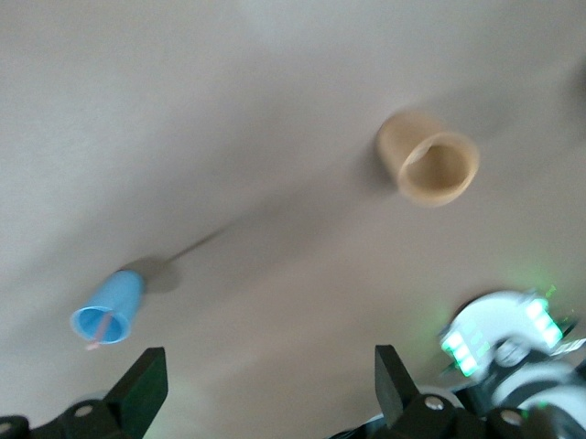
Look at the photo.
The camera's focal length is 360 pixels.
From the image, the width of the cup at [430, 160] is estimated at 3 in.
